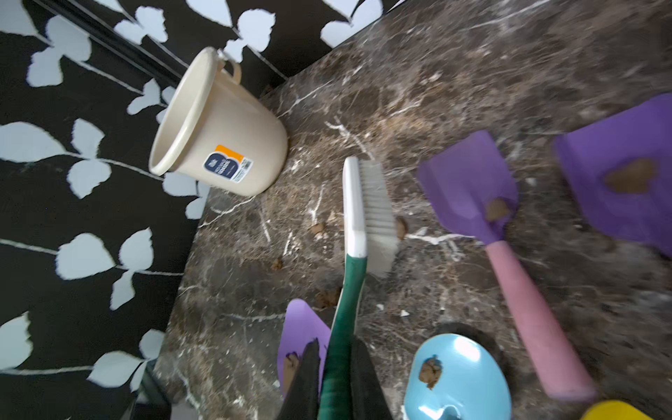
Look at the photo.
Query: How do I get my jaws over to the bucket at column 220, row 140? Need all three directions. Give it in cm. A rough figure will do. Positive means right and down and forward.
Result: [-18, -2, +32]
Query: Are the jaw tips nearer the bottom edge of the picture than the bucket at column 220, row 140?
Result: yes
